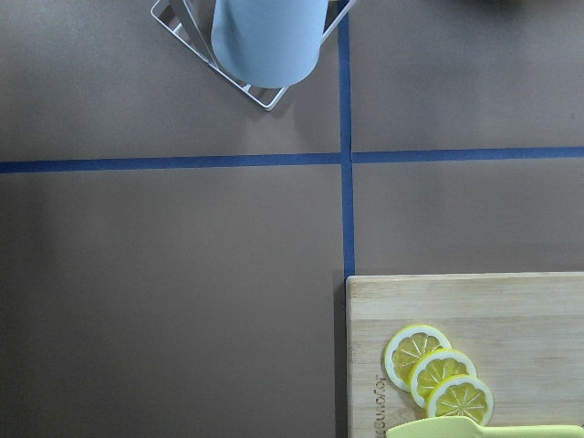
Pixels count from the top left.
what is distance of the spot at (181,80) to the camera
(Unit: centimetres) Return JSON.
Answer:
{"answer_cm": 37.9}
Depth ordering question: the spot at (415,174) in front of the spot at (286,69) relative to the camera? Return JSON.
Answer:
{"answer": false}
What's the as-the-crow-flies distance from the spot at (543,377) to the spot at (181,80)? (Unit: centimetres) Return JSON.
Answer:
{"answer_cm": 41.3}
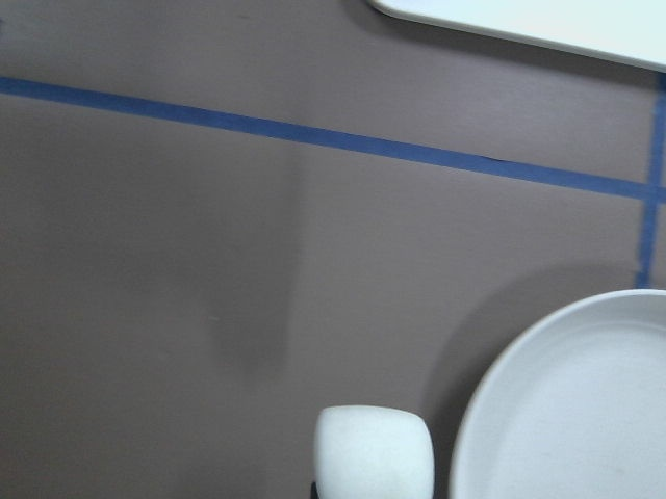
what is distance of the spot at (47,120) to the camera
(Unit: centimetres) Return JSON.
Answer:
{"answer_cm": 27.3}
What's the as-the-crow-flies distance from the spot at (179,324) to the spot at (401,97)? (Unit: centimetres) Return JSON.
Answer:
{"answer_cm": 18.1}
